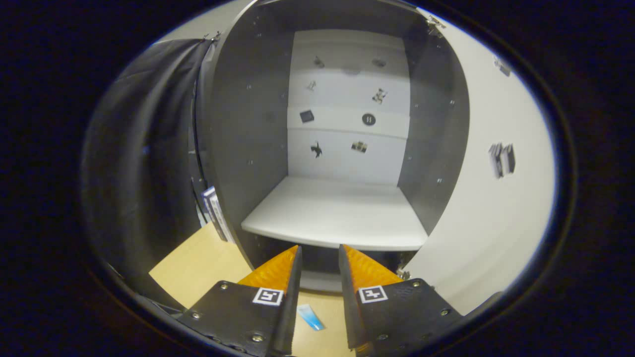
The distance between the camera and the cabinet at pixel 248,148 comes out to 27.7 cm.
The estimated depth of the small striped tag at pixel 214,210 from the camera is 49.6 cm.
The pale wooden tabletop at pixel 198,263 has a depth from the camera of 43.8 cm.
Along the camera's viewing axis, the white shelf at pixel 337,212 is 32.0 cm out.
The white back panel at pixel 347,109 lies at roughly 42.2 cm from the camera.
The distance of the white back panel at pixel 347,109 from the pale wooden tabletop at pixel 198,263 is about 83.9 cm.
